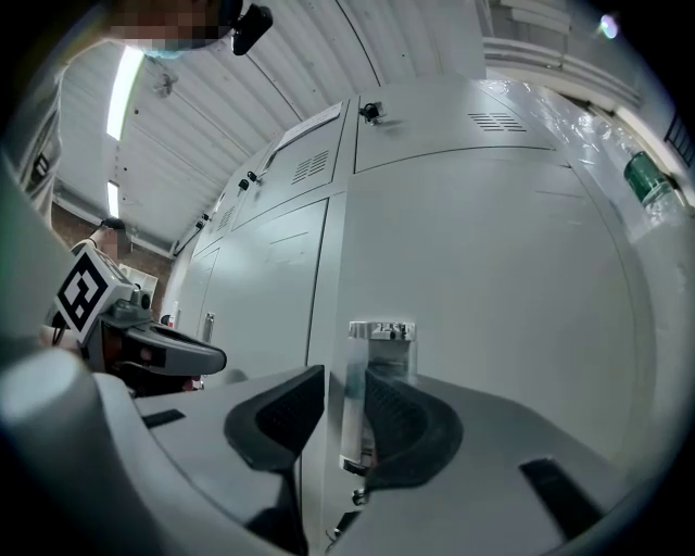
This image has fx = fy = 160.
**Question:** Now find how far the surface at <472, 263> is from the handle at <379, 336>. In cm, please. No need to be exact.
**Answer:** Somewhere around 8 centimetres.

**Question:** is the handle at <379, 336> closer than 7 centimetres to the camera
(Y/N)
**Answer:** N

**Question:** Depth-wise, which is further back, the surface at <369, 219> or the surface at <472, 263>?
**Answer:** The surface at <369, 219>, I'd say.

